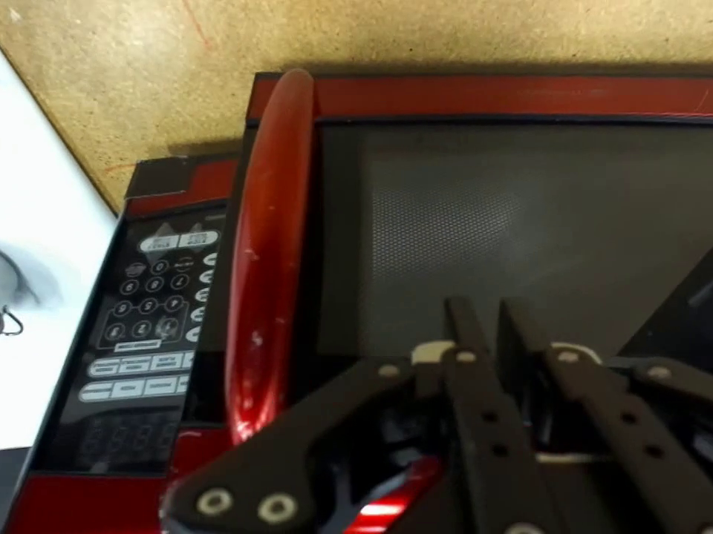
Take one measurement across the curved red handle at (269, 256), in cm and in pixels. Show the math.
Physical size ≈ 2.6 cm
Endpoints: (233, 253), (299, 260)
Size in the image = √((299 − 233)² + (260 − 253)²) = 66 px
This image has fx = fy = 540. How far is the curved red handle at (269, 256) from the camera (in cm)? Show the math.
Distance from the camera = focal length × physical size / size in the image = 540 × 2.6 / 66 = 21.3 cm
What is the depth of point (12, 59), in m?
0.36
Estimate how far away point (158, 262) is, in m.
0.33
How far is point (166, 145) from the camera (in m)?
0.42
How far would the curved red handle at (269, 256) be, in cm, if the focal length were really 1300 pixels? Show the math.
Distance from the camera = focal length × physical size / size in the image = 1300 × 2.6 / 66 = 51.2 cm
